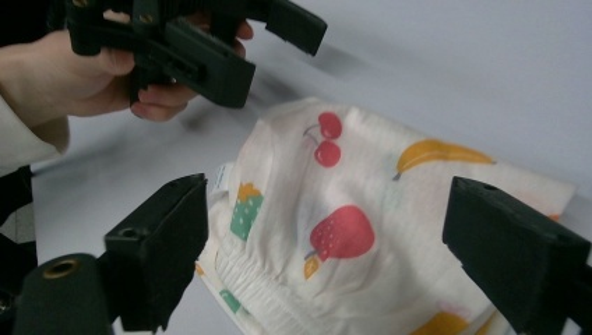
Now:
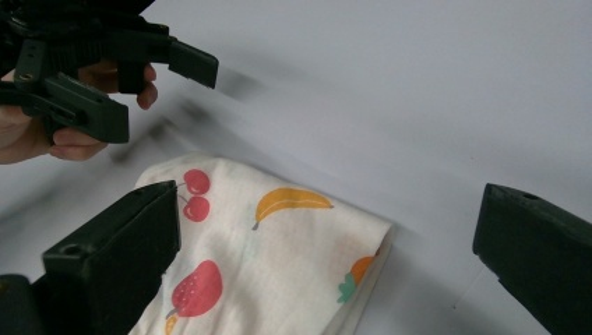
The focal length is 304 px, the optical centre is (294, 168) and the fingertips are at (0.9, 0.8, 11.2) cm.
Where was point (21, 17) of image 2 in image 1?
out of view
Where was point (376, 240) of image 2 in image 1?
[561, 199]
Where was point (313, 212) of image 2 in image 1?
[471, 167]
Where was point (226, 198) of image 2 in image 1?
[361, 146]
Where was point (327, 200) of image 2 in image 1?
[486, 155]
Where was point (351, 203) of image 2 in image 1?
[512, 161]
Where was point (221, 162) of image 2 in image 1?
[354, 109]
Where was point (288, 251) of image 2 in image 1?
[440, 205]
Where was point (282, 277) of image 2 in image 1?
[433, 230]
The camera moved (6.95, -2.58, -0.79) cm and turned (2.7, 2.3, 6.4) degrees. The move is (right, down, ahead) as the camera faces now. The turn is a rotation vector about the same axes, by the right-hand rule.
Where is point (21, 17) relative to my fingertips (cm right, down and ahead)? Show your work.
In image 1: out of view, so can't triangulate
Depth by eye ≈ 17.9 cm
Right of the camera ≈ -16.2 cm
Down from the camera ≈ -9.0 cm
From the fingertips = (right, down, depth) - fingertips = (-16.2, -9.0, 17.9) - (0.9, 0.8, 11.2) = (-17.1, -9.8, 6.7) cm
Between the fingers? no
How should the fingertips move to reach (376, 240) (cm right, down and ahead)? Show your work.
In image 1: (561, 199)
Lens distortion: small
With the camera's turn undone = (561, 199) rotated by (-2.7, -2.3, -6.4) degrees = (544, 184)
Disparity in x = 544 - 376 = 168 px
Pixels from centre = 544 - 294 = 250 px
Depth = (focal length * move right - pixels from centre * move ahead) / disparity = (304 * 6.95 - 250 * (-0.79)) / 168 = (2112.8 - (-197.5)) / 168 = 2310.3 / 168 = 13.8 cm
Right of the camera = (x - centre x) * depth / focal length = (376 - 294) * 13.8 / 304 = 3.7 cm
Down from the camera = (y - centre y) * depth / focal length = (240 - 168) * 13.8 / 304 = 3.3 cm
From the fingertips = (right, down, depth) - fingertips = (3.7, 3.3, 13.8) - (0.9, 0.8, 11.2) = (2.8, 2.5, 2.6) cm
Between the fingers? no
